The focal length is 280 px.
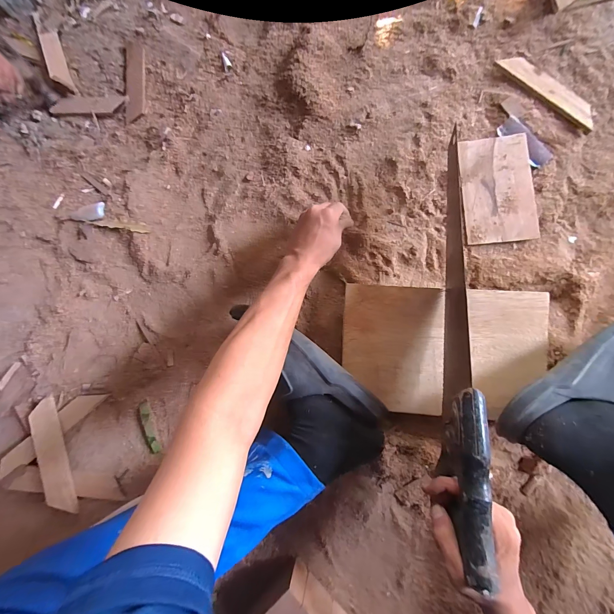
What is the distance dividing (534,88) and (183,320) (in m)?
0.75

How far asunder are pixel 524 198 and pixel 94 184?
80.2 centimetres

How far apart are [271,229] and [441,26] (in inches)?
19.76

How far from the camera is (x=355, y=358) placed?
1.423 feet

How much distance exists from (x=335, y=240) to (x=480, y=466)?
318 mm

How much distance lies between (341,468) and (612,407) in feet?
1.04

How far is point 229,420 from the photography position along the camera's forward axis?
0.819 feet

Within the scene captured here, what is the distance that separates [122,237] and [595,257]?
2.735 feet

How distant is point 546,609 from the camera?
409mm

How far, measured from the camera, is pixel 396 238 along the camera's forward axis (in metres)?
0.50

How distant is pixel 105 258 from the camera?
54.5 centimetres

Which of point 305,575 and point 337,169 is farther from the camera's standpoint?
point 337,169

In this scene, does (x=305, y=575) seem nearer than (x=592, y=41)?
Yes

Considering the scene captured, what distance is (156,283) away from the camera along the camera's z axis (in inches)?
21.04

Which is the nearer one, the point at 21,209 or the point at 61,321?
the point at 61,321

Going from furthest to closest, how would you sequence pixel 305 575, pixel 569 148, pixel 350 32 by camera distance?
pixel 350 32 → pixel 569 148 → pixel 305 575

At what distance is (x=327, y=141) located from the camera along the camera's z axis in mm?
533

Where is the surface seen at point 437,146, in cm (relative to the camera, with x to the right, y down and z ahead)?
(23.5, -29.0, 51.2)

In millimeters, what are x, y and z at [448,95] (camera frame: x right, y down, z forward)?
(260, -388, 521)

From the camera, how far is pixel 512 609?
0.27 meters

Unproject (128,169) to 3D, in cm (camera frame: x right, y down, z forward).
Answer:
(-35.6, -27.4, 56.6)

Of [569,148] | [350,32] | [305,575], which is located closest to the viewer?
[305,575]

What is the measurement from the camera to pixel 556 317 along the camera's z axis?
46.1 centimetres
